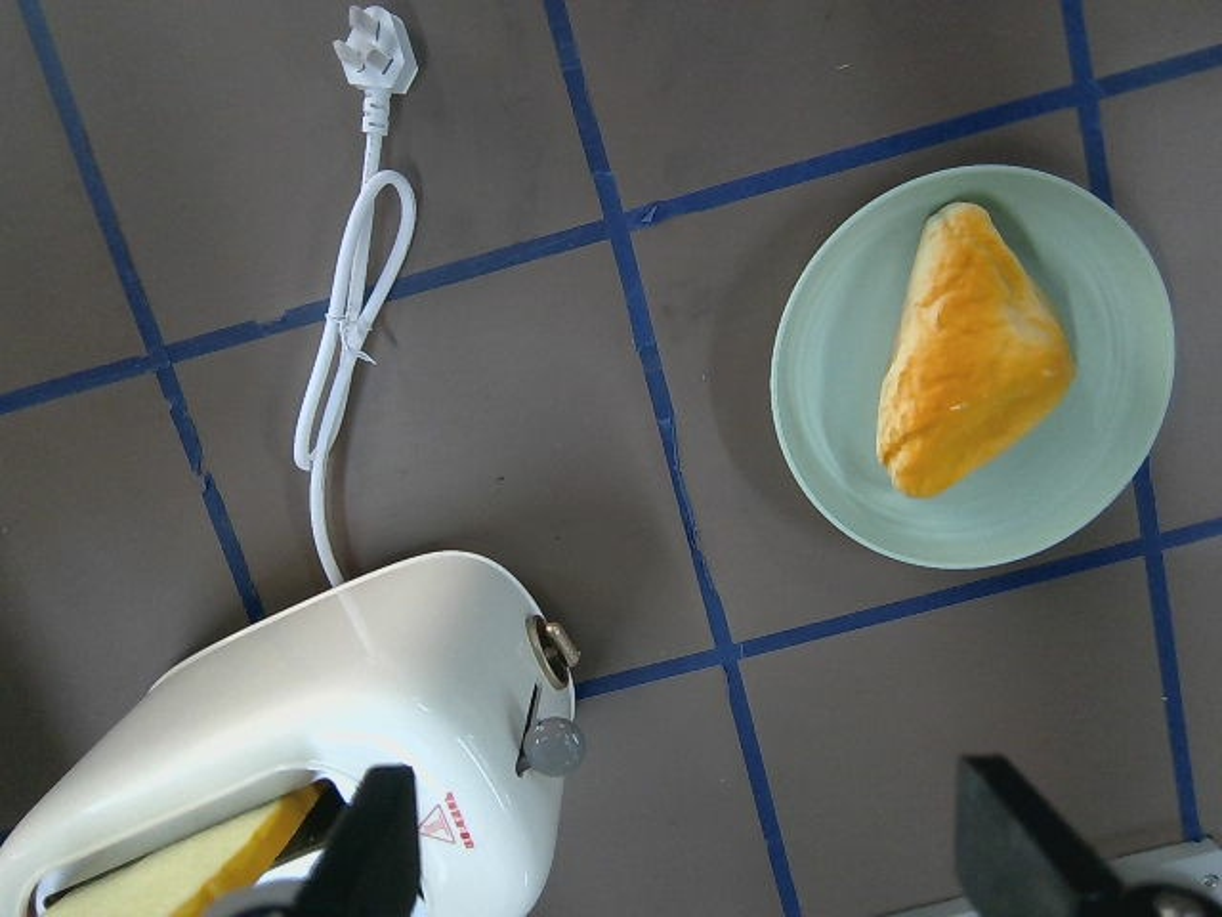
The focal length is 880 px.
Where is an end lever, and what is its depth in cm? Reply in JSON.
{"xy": [552, 746], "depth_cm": 34.9}
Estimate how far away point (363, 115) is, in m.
0.425
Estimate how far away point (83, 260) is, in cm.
44.6
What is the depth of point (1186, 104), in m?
0.434
